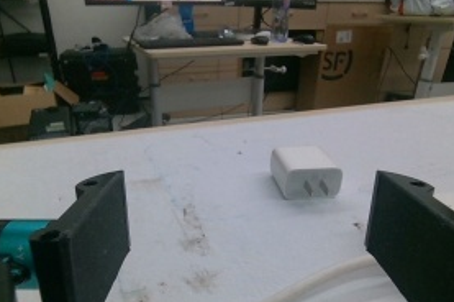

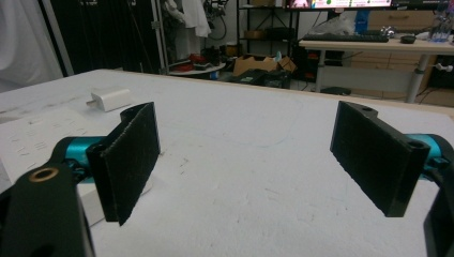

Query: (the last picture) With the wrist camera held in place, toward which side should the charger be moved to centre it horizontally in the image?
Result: right
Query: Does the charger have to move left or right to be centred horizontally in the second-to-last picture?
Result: left
